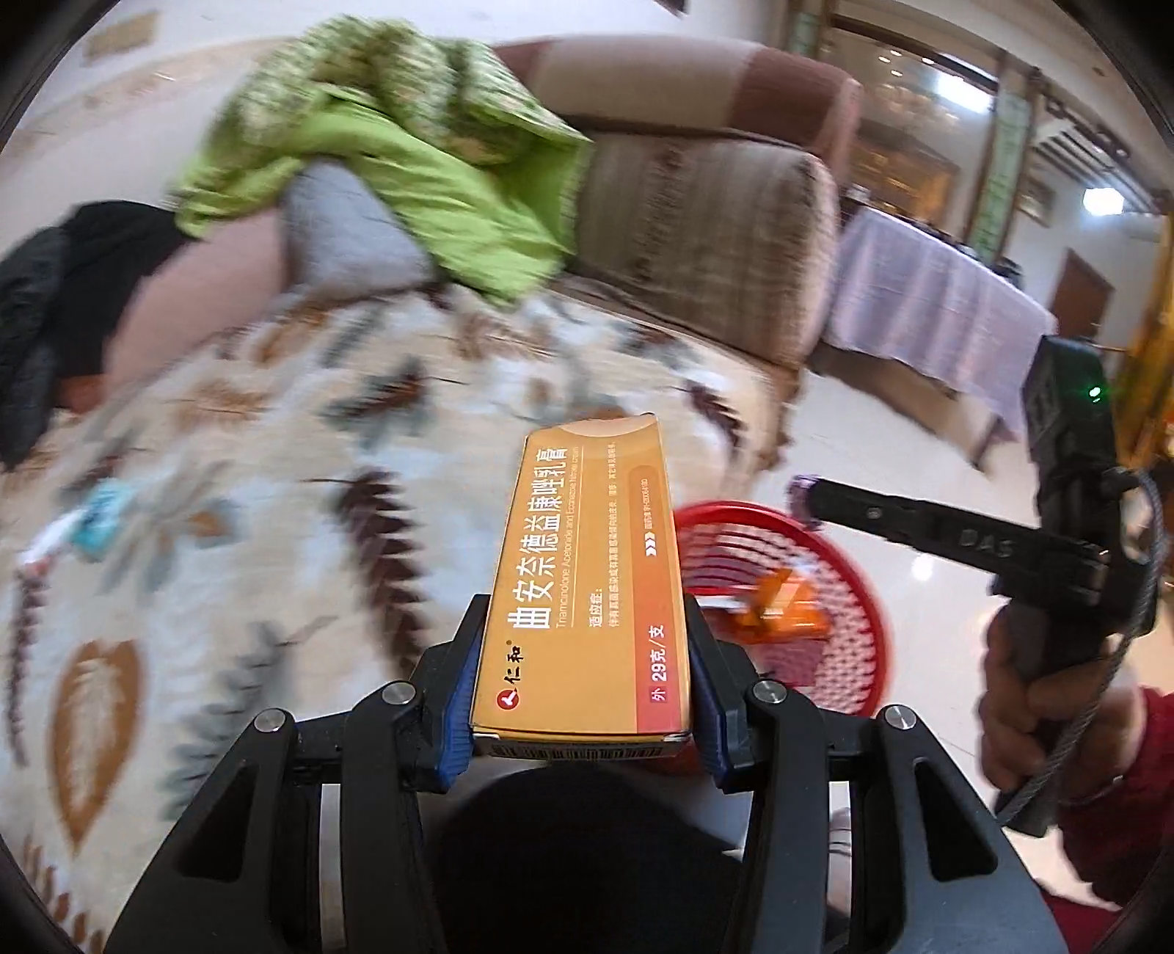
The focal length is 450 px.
Would lifting the red basket at x=852, y=588 straight up in the picture leave it on the right side of the image?
Answer:
yes
In standard image coordinates, is the x value of the red basket at x=852, y=588 less than half the image width?
Answer:
no
